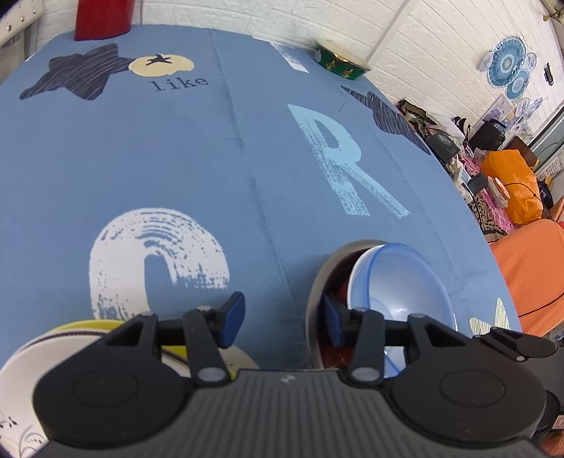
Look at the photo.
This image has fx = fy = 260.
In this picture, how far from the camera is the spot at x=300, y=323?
approx. 18.3 cm
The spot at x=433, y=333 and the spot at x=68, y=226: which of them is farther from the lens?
the spot at x=68, y=226
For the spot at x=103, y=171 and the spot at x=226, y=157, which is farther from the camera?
the spot at x=226, y=157
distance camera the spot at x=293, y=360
approx. 16.5 cm
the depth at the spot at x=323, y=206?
approx. 25.8 cm
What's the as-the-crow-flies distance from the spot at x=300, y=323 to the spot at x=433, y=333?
approx. 11.3 cm
